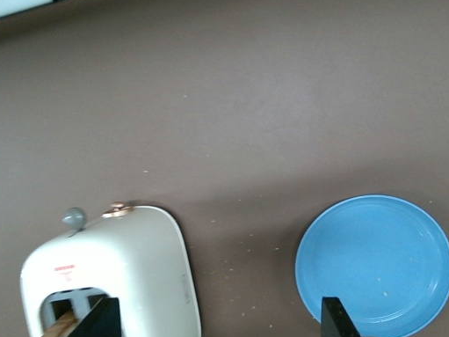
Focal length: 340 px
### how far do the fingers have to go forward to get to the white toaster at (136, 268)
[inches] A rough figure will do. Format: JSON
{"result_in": 7}

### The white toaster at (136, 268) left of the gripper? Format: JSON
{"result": true}

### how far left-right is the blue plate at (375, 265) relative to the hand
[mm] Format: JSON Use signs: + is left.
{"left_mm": -186}

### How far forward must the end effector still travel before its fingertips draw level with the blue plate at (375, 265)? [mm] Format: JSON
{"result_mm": 283}

